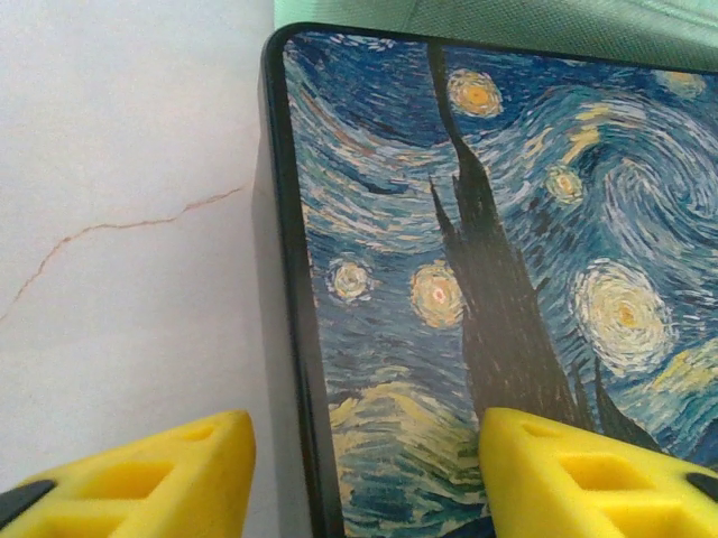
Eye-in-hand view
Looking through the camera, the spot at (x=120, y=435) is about 14.8 cm away.
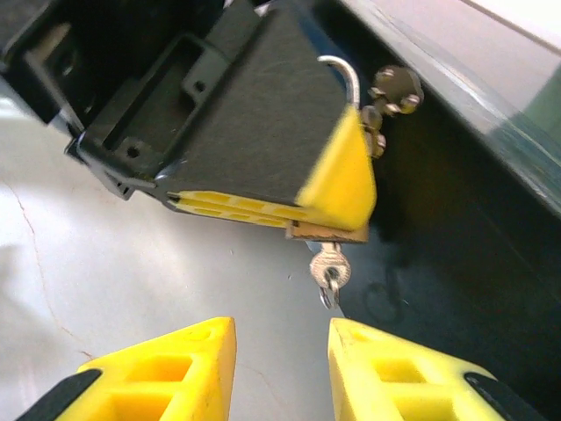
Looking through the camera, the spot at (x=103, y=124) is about 8.3 cm away.
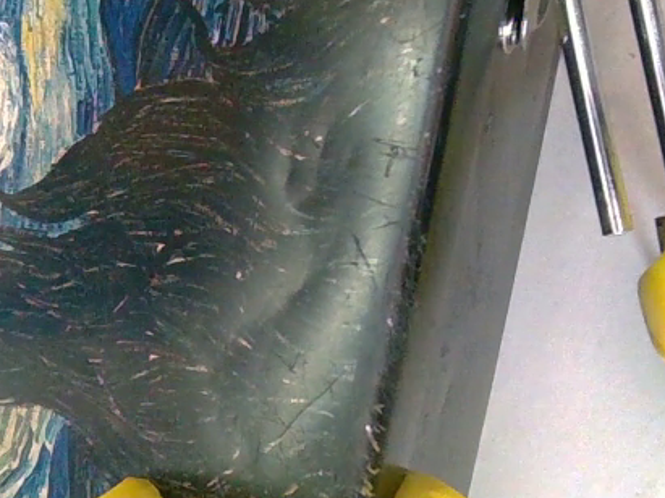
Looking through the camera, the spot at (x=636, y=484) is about 13.7 cm away.
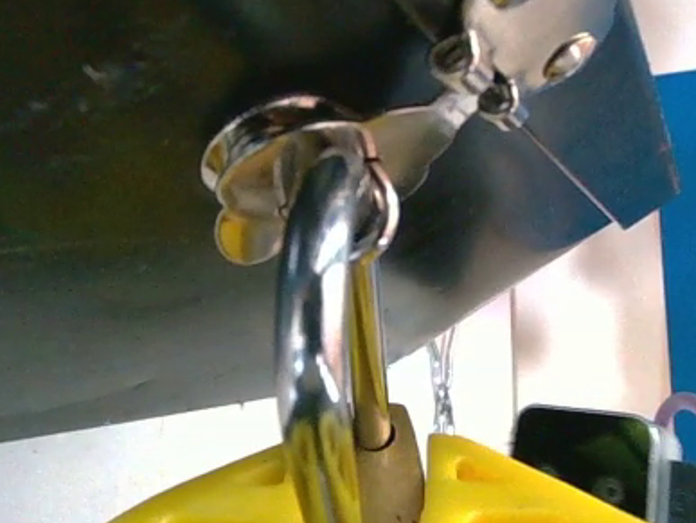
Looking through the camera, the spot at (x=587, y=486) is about 19.6 cm away.
